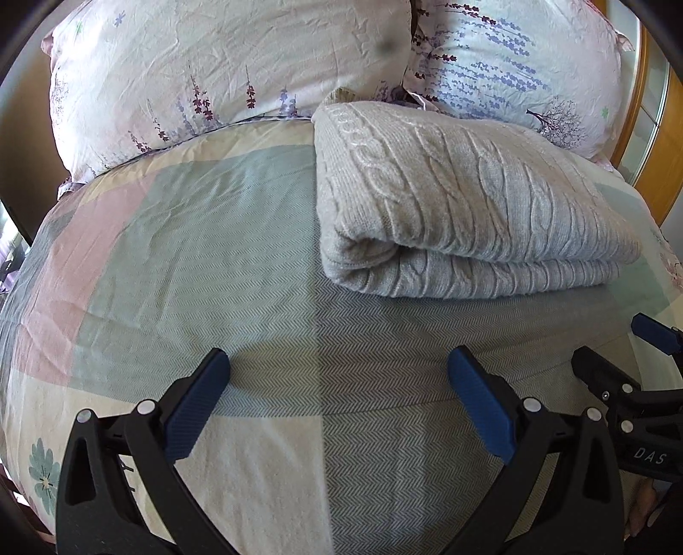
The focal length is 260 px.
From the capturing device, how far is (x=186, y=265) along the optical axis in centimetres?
13.9

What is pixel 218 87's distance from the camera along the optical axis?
200 millimetres

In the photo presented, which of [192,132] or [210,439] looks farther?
[192,132]

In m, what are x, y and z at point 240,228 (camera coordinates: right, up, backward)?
(-0.062, 0.033, -0.156)

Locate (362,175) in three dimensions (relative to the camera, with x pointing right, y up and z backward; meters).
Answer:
(0.010, 0.043, -0.100)

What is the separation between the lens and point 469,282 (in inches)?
4.49

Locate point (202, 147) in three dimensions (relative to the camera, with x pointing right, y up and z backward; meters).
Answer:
(-0.148, 0.145, -0.233)

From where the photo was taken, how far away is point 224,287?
0.426 feet

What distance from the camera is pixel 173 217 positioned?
0.17m

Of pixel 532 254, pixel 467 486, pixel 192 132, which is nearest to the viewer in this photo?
pixel 467 486

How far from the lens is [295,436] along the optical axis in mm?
88

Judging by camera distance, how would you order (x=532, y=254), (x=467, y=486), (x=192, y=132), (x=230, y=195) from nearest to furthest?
(x=467, y=486)
(x=532, y=254)
(x=230, y=195)
(x=192, y=132)

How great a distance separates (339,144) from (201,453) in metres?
0.15

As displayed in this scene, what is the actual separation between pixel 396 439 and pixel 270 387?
0.180 ft

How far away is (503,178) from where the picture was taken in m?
0.10

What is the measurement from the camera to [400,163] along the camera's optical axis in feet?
0.32

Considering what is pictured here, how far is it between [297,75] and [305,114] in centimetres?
5.1

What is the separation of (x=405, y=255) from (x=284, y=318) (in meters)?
0.06

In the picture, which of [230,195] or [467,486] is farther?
[230,195]

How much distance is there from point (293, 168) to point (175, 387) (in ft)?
0.58

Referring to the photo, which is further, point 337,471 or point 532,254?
point 532,254

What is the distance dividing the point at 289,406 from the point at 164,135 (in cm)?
32.3

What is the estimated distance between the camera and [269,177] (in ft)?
0.62
